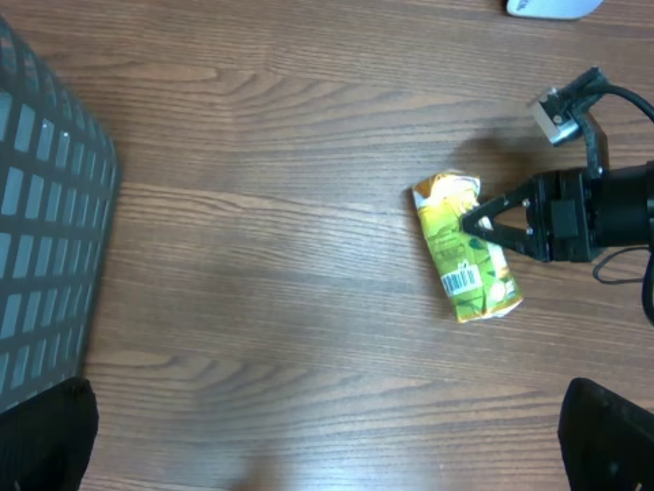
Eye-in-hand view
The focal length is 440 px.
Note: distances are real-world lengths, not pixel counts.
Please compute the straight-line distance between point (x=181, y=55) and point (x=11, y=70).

~238 mm

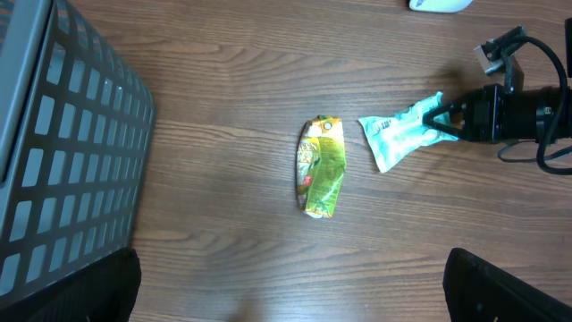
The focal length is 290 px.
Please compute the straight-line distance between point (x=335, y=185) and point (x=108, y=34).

~408 mm

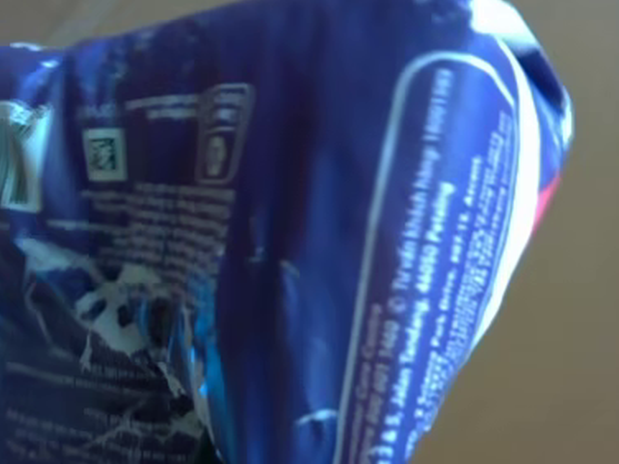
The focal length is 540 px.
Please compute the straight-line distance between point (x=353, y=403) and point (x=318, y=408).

~4 mm

